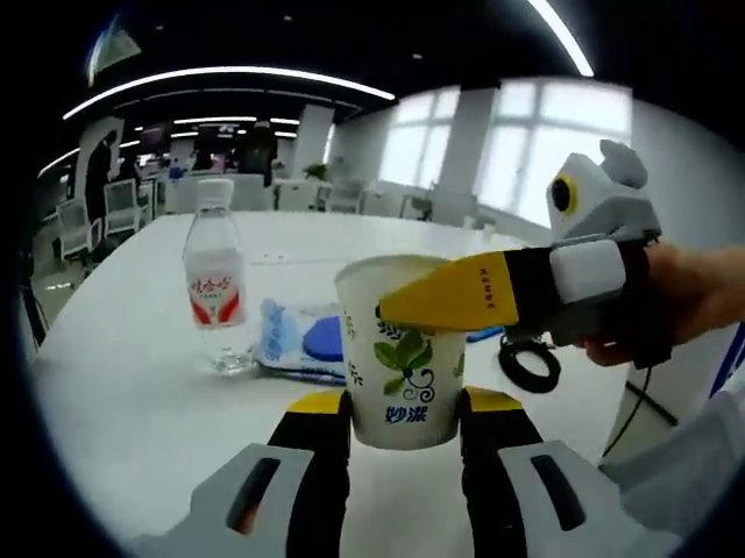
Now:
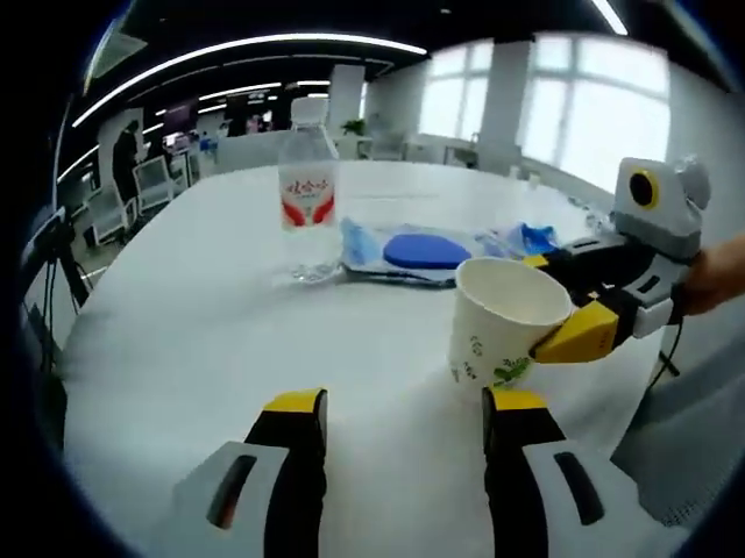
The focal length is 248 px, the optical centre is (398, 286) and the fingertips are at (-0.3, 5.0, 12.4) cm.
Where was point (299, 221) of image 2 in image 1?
[206, 319]
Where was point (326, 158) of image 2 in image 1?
[228, 251]
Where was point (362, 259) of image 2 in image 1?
[278, 352]
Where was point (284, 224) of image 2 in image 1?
[193, 321]
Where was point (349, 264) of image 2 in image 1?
[263, 360]
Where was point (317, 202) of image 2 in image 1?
[220, 302]
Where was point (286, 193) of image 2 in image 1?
[191, 291]
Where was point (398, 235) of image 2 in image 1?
[322, 319]
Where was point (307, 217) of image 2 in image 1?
[213, 317]
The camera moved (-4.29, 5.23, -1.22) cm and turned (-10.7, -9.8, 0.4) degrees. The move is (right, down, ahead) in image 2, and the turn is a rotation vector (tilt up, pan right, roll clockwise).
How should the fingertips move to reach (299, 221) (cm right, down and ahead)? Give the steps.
Same point in image 1: (206, 319)
Lens distortion: too large to triangulate
Depth by eye ≈ 19.7 cm
Right of the camera ≈ -8.5 cm
Down from the camera ≈ -5.7 cm
Offset = (right, down, depth) - fingertips = (-8.5, -5.7, 19.7) - (-0.3, 5.0, 12.4) = (-8.2, -10.7, 7.3) cm
Between the fingers? no
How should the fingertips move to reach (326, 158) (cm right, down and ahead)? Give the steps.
Same point in image 1: (228, 251)
Lens distortion: too large to triangulate
Depth by eye ≈ 18.2 cm
Right of the camera ≈ -6.0 cm
Down from the camera ≈ -10.8 cm
Offset = (right, down, depth) - fingertips = (-6.0, -10.8, 18.2) - (-0.3, 5.0, 12.4) = (-5.7, -15.8, 5.8) cm
Between the fingers? no
